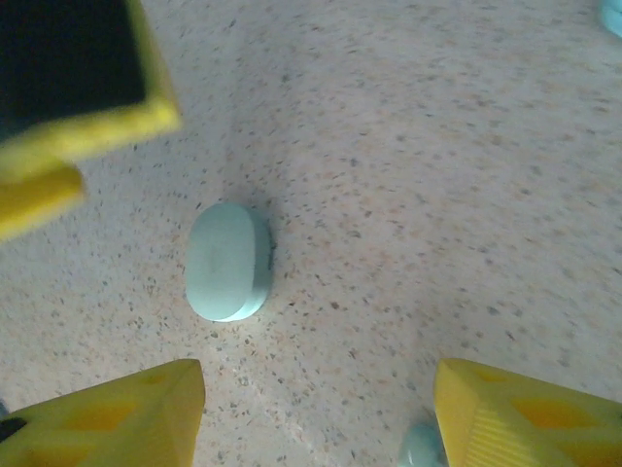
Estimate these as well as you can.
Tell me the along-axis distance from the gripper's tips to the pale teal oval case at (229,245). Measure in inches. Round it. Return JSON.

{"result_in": 4}

